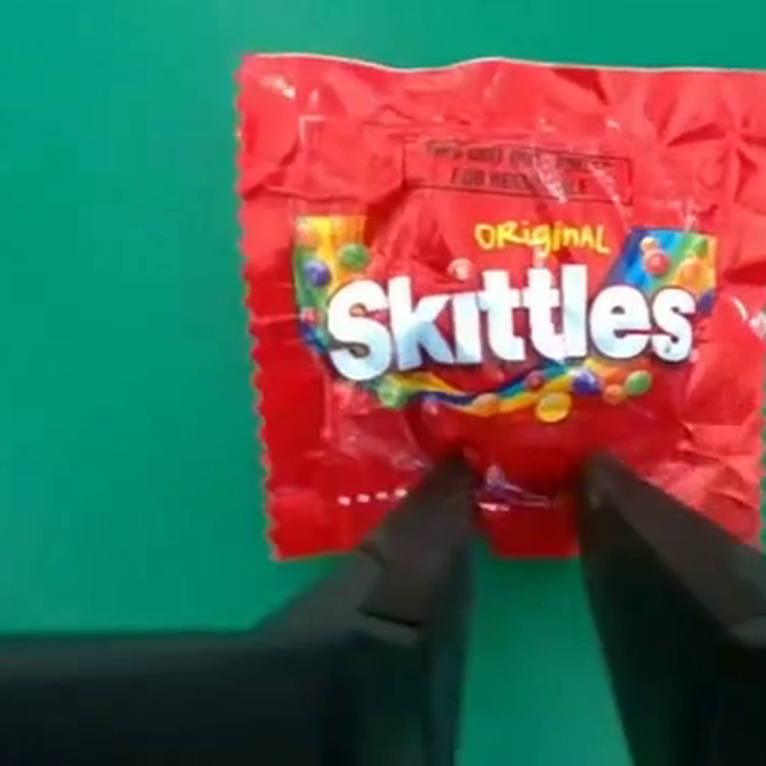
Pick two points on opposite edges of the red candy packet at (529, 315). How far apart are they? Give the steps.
Physical span ~ 6.8 cm
Opposite edges: (529, 62), (529, 554)
Span in the image = 554 - 62 = 492 px
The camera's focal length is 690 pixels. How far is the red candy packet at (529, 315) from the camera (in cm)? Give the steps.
Distance from the camera = focal length * physical span / span in the image = 690 * 6.8 / 492 = 9.5 cm
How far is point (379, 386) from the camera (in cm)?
9.5
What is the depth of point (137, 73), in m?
0.10
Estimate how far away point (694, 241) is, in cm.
9.4
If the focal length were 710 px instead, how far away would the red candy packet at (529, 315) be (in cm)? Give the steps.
Distance from the camera = focal length * physical span / span in the image = 710 * 6.8 / 492 = 9.8 cm
